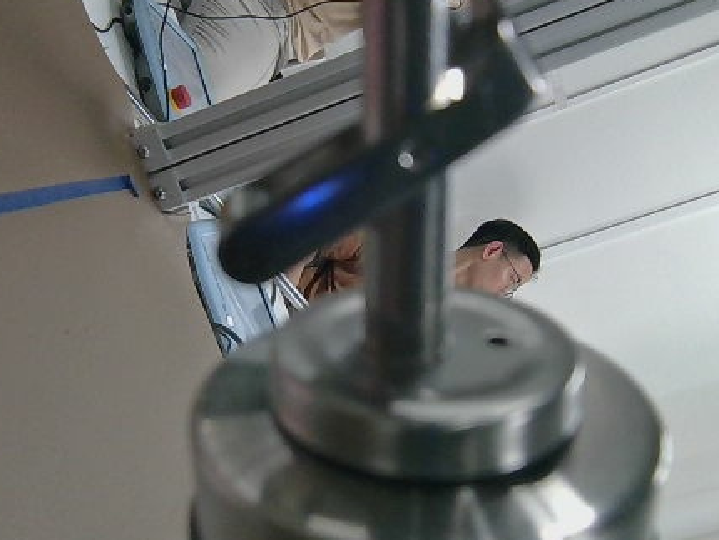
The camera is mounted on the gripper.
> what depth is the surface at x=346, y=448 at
approx. 14.8 centimeters
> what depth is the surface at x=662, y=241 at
approx. 249.2 centimeters
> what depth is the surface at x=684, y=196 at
approx. 246.2 centimeters
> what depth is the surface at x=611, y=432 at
approx. 16.5 centimeters
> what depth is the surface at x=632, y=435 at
approx. 16.5 centimeters
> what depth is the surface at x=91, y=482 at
approx. 38.3 centimeters
